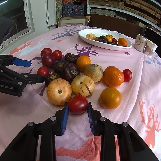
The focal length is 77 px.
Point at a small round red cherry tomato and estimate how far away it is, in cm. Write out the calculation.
Pixel: (77, 104)
Edges: (67, 105), (87, 105)
Apparent size = 87 - 67 = 20 px
Physical size ≈ 3.0 cm
Depth = focal length · physical size / apparent size = 77 · 3.0 / 20 = 11.6 cm
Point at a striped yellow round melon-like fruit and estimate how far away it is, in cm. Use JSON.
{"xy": [59, 91], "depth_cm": 11.4}
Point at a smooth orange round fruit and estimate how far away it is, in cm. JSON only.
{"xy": [110, 98], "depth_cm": 10.9}
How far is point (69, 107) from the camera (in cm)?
11.1
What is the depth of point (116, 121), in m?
0.11
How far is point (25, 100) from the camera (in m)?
0.14
